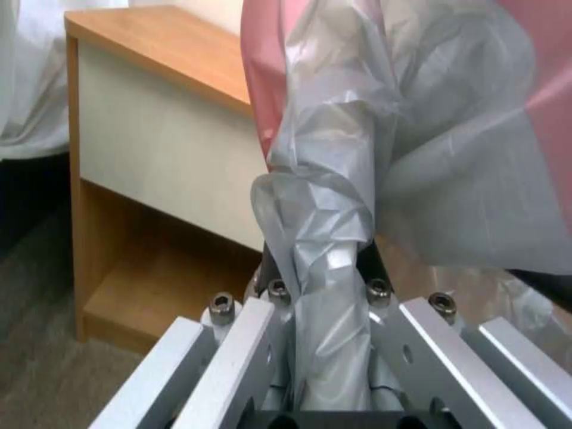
The distance from the camera to the point at (x=145, y=255) is 65.7 centimetres.
The distance from the camera to the point at (x=92, y=228) is 48.6 centimetres.
The distance from the camera to the point at (x=248, y=164) is 39.0 centimetres.
The distance from the camera to the point at (x=110, y=151) is 39.9 centimetres.
The distance from the camera to the point at (x=139, y=37) is 38.2 centimetres.
The distance from the camera to the point at (x=112, y=235) is 56.9 centimetres.
The distance from the camera to the point at (x=148, y=299) comes out to 58.4 centimetres.
The point at (x=92, y=228) and the point at (x=248, y=164) sit about 29.9 centimetres from each other.
